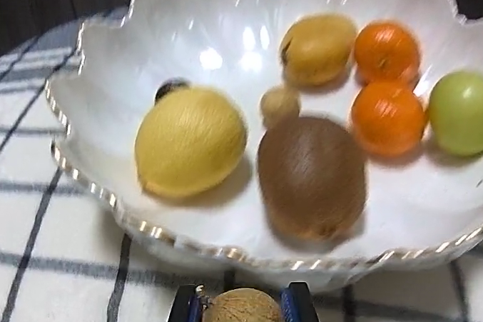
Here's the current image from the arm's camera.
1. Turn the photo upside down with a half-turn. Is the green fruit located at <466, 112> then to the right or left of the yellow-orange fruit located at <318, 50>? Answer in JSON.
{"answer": "left"}
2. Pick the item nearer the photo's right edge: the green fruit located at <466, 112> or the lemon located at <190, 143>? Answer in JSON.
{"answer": "the green fruit"}
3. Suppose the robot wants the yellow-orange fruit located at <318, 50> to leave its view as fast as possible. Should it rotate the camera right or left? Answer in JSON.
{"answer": "left"}
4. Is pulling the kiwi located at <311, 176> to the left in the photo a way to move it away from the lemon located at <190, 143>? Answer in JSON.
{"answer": "no"}
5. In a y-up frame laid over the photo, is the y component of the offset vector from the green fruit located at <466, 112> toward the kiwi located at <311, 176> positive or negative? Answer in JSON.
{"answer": "negative"}
